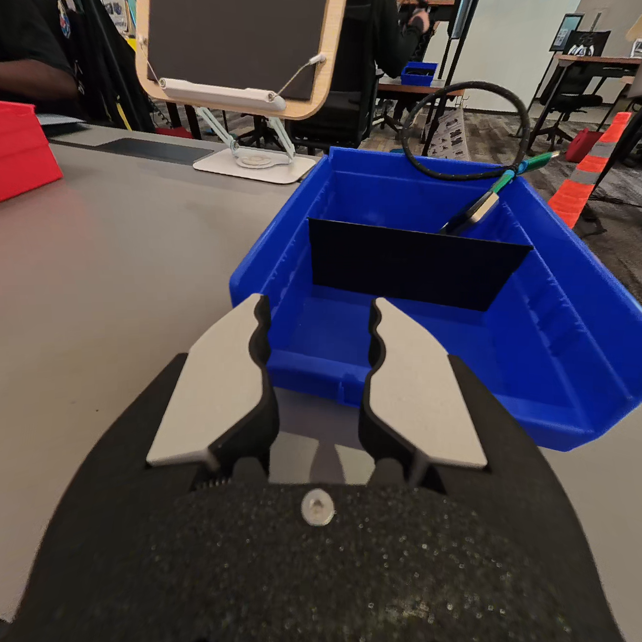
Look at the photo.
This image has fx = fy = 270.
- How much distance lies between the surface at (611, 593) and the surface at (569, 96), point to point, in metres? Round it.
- 5.02 m
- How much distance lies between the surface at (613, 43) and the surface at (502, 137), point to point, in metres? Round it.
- 2.19 m
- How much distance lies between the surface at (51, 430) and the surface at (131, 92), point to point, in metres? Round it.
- 1.66 m
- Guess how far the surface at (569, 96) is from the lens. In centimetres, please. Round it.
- 321 cm
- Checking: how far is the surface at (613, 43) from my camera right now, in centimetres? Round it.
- 397 cm
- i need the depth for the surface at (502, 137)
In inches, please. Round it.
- 155 in
